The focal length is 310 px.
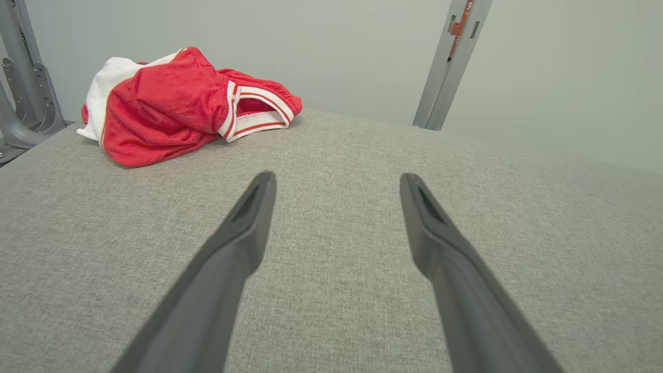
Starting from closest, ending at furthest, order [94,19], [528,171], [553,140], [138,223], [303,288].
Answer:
[303,288] → [138,223] → [528,171] → [94,19] → [553,140]

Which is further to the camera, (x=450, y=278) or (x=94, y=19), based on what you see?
(x=94, y=19)

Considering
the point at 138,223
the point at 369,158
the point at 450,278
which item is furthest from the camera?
the point at 369,158

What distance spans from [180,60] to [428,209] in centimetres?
32.1

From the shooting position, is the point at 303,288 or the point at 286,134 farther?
the point at 286,134

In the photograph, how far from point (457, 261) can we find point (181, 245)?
20.5 centimetres

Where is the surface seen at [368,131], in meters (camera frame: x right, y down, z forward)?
(0.051, -0.075, 0.413)

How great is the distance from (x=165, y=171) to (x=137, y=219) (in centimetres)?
6.2

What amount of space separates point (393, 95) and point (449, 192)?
0.469 m

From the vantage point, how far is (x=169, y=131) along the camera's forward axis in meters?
0.295

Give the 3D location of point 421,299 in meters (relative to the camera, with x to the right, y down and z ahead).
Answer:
(0.062, 0.077, 0.216)

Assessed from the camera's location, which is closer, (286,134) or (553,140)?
(286,134)

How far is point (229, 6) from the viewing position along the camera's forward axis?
0.634 m

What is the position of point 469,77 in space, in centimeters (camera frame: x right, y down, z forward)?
(31.6, -25.0, 68.9)

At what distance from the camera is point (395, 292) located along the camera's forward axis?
0.713ft

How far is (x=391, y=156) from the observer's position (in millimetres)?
359

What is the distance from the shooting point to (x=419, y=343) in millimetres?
195

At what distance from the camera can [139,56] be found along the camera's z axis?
0.713 metres

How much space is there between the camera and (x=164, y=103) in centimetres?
27.7

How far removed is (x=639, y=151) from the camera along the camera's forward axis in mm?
760

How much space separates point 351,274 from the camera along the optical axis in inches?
8.78

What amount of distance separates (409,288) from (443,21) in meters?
0.608

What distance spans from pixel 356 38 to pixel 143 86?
1.653 ft
